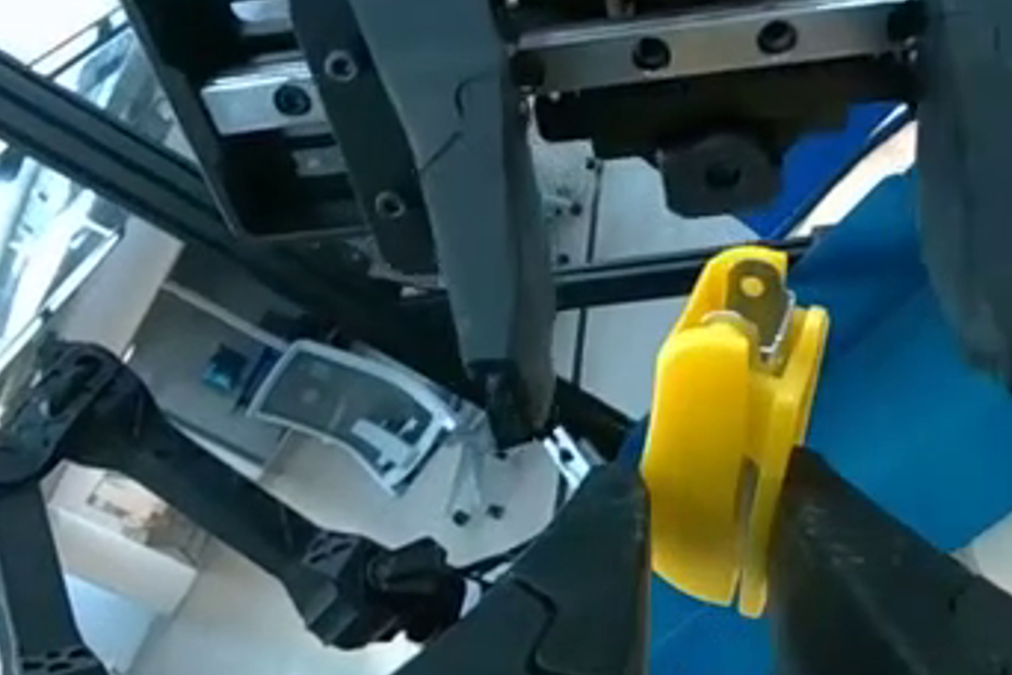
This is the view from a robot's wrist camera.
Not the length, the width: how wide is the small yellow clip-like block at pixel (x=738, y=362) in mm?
15 millimeters
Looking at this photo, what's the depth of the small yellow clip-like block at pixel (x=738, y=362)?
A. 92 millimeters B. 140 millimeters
A
